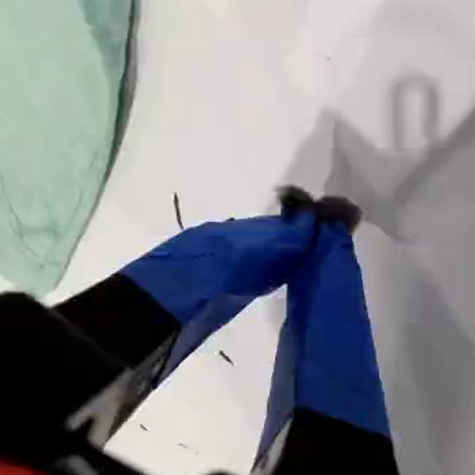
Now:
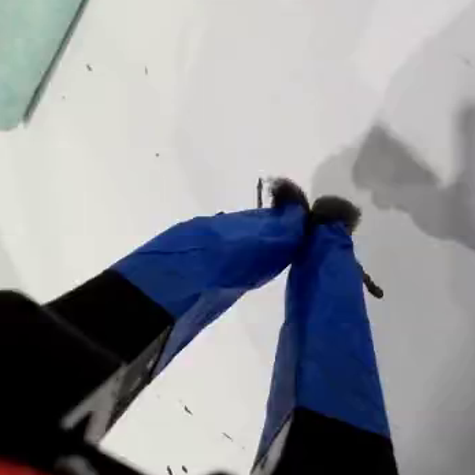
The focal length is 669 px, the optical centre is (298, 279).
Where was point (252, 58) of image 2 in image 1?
[161, 75]
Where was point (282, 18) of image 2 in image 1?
[181, 35]
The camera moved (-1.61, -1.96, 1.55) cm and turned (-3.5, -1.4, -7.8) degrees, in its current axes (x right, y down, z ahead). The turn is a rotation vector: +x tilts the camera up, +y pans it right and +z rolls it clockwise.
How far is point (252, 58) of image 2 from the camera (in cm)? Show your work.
Match in image 1: (161, 75)
Lens distortion: small
Corrected for the turn = (161, 75) rotated by (3.5, 1.4, 7.8) degrees = (207, 14)
Disparity in x = 207 − 252 = -45 px
Pixels from centre = 207 − 298 = -91 px
Depth = (focal length × move right − pixels from centre × move ahead) / disparity = (669 × (-1.61) − (-91) × 1.55) / (-45) = (-1077.09 − (-141.05)) / (-45) = -936.04 / (-45) = 20.8 cm
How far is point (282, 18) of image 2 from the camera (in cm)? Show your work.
Match in image 1: (181, 35)
Lens distortion: small
Corrected for the turn = (181, 35) rotated by (3.5, 1.4, 7.8) degrees = (233, -24)
Disparity in x = 233 − 282 = -49 px
Pixels from centre = 233 − 298 = -65 px
Depth = (focal length × move right − pixels from centre × move ahead) / disparity = (669 × (-1.61) − (-65) × 1.55) / (-49) = (-1077.09 − (-100.75)) / (-49) = -976.34 / (-49) = 19.9 cm
